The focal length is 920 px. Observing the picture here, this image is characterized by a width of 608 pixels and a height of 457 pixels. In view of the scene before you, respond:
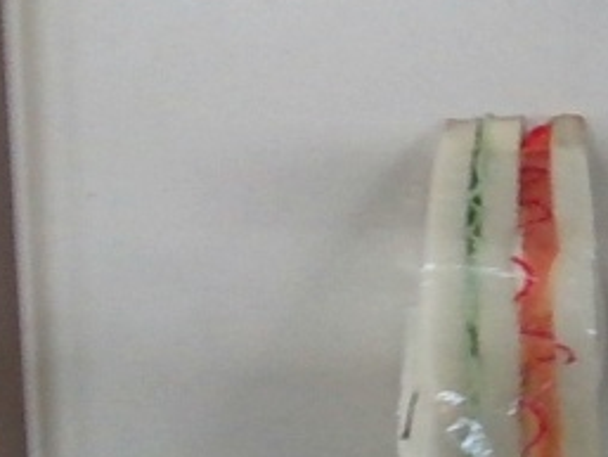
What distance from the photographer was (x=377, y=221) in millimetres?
323

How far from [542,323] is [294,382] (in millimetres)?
124

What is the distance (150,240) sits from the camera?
1.102 feet

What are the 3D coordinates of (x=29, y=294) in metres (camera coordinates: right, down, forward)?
(-0.103, 0.025, 0.349)

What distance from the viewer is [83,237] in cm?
33.9

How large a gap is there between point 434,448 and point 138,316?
0.142 meters

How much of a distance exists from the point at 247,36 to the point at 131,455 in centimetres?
16.8

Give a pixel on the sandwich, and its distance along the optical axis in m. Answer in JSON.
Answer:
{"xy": [507, 344], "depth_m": 0.244}

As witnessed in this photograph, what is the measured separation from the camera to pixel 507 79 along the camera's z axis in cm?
30.5

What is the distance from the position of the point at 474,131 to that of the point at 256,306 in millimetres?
101

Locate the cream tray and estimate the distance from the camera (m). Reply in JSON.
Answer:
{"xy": [202, 297], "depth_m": 0.339}

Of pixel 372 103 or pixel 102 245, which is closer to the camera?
pixel 372 103

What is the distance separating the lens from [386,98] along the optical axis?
0.312 m

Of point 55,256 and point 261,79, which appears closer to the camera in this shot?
point 261,79

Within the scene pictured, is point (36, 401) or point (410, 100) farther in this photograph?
point (36, 401)

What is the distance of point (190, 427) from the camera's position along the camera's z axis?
1.159ft

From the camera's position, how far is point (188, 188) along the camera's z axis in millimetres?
329

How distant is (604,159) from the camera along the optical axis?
0.307 metres

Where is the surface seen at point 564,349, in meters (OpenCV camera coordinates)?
(0.070, 0.033, 0.242)
